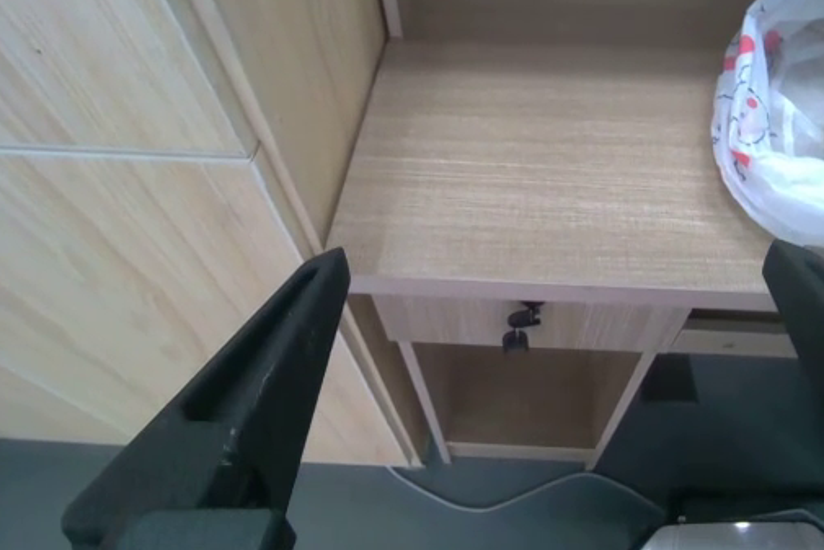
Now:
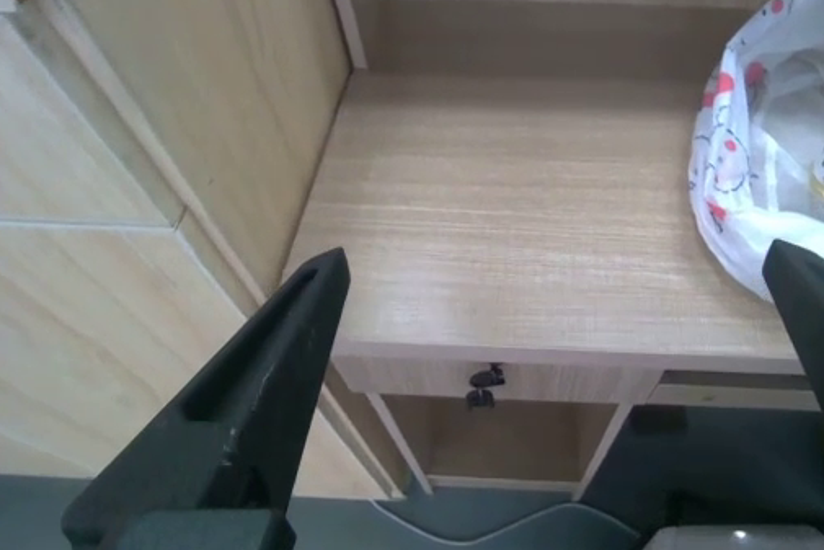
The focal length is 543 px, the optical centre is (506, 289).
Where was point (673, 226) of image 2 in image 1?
[697, 178]
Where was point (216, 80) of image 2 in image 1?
[285, 27]
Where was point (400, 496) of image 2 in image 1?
[419, 466]
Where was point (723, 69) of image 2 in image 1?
[744, 33]
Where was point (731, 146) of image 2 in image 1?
[752, 103]
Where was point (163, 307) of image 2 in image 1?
[226, 245]
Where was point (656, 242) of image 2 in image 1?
[682, 192]
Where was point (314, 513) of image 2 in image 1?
[335, 482]
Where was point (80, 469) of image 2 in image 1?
[116, 432]
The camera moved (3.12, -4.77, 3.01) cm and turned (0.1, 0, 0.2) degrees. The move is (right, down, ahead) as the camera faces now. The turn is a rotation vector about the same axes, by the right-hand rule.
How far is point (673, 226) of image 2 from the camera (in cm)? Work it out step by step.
In image 1: (697, 178)
Lens distortion: small
With the camera's turn undone = (697, 178) rotated by (-0.1, 0, -0.2) degrees = (697, 178)
Disparity in y = 178 - 226 = -48 px
Pixels from centre = 178 - 289 = -111 px
Depth = (focal length * move down - pixels from centre * move ahead) / disparity = (543 * (-4.77) - (-111) * 3.01) / (-48) = (-2590.11 - (-334.11)) / (-48) = -2256 / (-48) = 47.0 cm
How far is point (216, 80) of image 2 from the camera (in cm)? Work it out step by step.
In image 1: (285, 27)
Lens distortion: small
With the camera's turn undone = (285, 27) rotated by (-0.1, 0, -0.2) degrees = (284, 29)
Disparity in x = 284 - 216 = 68 px
Pixels from centre = 284 - 506 = -222 px
Depth = (focal length * move right - pixels from centre * move ahead) / disparity = (543 * 3.12 - (-222) * 3.01) / 68 = (1694.16 - (-668.22)) / 68 = 2362.38 / 68 = 34.7 cm
